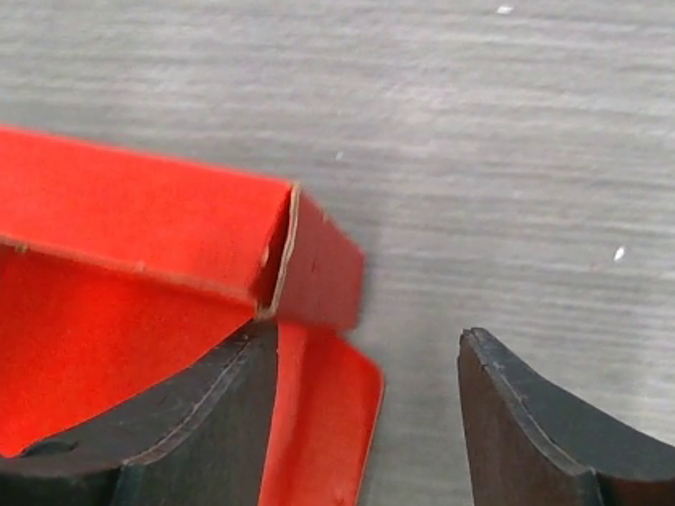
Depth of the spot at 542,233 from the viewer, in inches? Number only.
7.5
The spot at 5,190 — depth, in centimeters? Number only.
12.8
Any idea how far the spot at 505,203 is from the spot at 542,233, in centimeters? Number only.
1.5
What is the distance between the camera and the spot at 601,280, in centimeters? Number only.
18.3
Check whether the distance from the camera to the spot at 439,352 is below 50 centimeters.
Yes.
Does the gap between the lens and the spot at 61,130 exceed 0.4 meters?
No.
